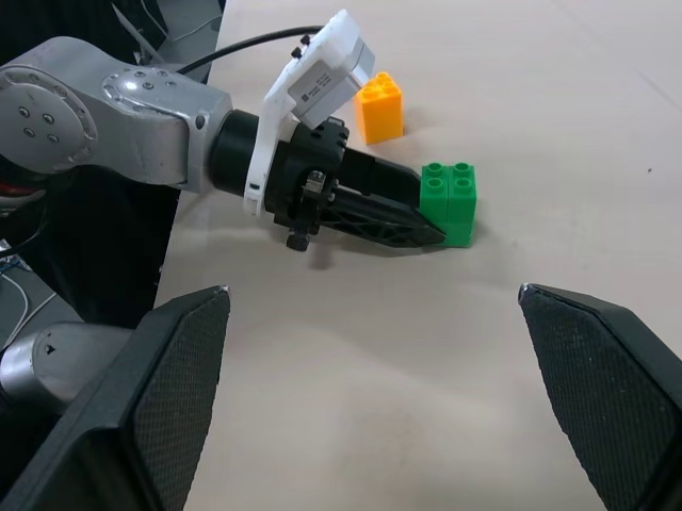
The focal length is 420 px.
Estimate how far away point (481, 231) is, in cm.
24.6
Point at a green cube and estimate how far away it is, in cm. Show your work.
Pixel: (449, 200)
Edge pixels: (448, 165), (448, 246)
Span in the image = 246 - 165 = 81 px
Physical span ≈ 4.6 cm
Distance = focal length × physical span / span in the image = 420 × 4.6 / 81 = 23.9 cm
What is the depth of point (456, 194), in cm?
22.4
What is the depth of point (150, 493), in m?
0.061
